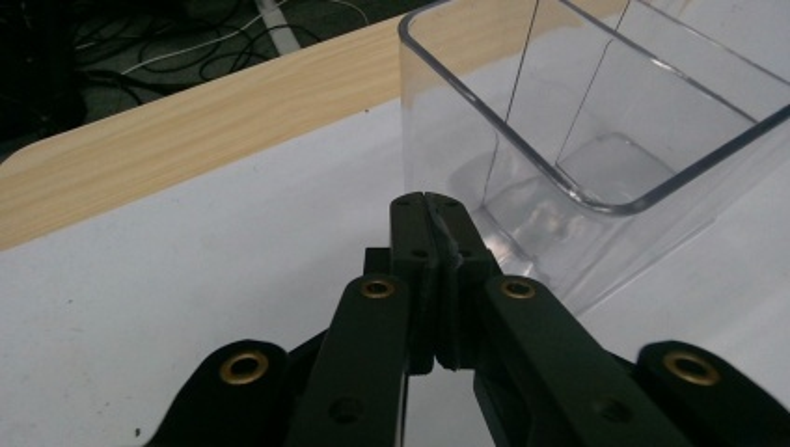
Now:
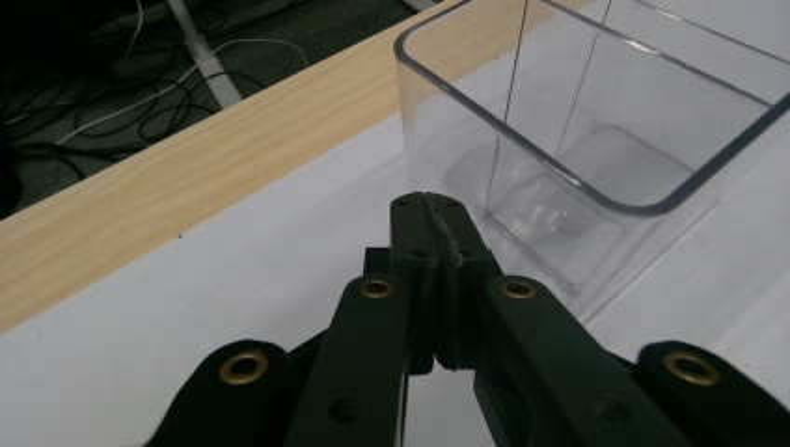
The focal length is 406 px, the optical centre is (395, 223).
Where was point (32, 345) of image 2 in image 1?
[250, 178]
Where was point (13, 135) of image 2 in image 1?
[81, 60]
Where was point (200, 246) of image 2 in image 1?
[386, 121]
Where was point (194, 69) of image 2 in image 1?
[258, 19]
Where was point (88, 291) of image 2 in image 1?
[290, 144]
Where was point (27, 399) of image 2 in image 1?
[255, 215]
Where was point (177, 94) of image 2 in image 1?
[240, 41]
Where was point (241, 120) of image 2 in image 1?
[393, 33]
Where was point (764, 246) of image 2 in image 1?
out of view
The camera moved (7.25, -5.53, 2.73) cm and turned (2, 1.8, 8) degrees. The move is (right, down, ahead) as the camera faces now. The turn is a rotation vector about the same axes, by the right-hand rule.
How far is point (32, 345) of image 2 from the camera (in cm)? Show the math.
In image 1: (250, 178)
Lens distortion: small
Corrected for the turn = (250, 178) rotated by (-2, -1.8, -8) degrees = (232, 213)
Shift in x = 232 - 32 = 200 px
Pixels from centre = 232 - 395 = -163 px
Depth = (focal length · move right - pixels from centre · move ahead) / shift = (406 · 7.25 - (-163) · 2.73) / 200 = (2943.5 - (-444.99)) / 200 = 3388.49 / 200 = 16.9 cm
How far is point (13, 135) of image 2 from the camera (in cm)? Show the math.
In image 1: (81, 60)
Lens distortion: small
Corrected for the turn = (81, 60) rotated by (-2, -1.8, -8) degrees = (45, 119)
Shift in x = 45 - 13 = 32 px
Pixels from centre = 45 - 395 = -350 px
Depth = (focal length · move right - pixels from centre · move ahead) / shift = (406 · 7.25 - (-350) · 2.73) / 32 = (2943.5 - (-955.5)) / 32 = 3899 / 32 = 121.8 cm
